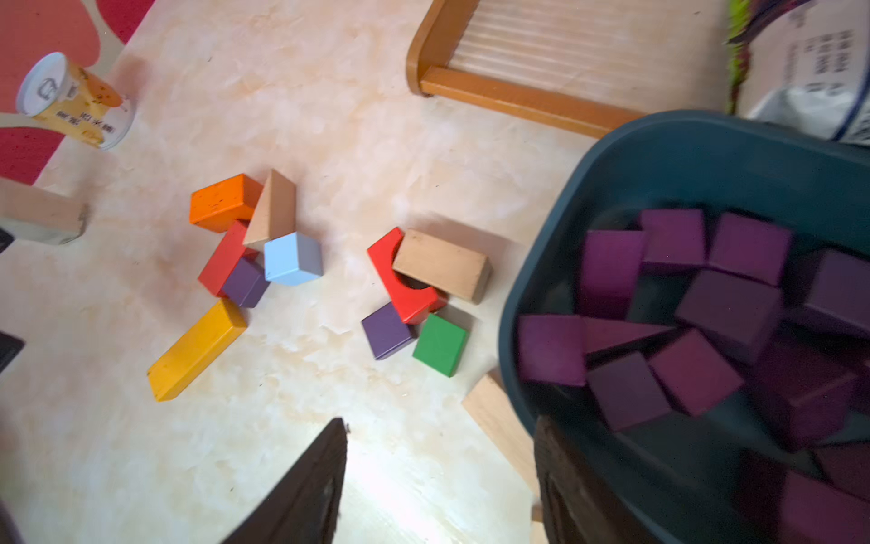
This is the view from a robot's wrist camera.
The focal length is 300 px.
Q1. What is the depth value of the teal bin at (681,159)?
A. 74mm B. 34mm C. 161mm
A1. C

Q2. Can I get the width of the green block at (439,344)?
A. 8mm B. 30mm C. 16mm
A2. B

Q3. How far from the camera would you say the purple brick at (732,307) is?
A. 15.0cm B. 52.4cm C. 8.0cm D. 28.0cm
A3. A

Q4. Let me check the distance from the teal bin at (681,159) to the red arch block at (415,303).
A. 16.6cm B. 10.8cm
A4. A

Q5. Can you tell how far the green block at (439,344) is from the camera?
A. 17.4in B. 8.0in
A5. B

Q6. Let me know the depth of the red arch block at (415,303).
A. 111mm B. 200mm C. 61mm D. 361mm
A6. B

